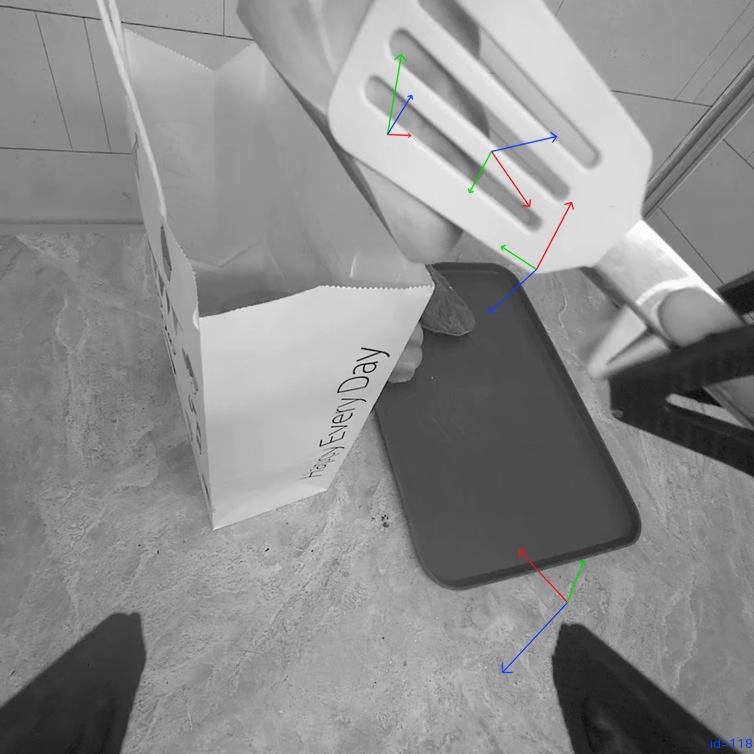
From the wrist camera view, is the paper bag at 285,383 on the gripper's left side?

Yep.

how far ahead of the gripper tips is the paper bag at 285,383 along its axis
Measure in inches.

About 6.0 in along the axis.

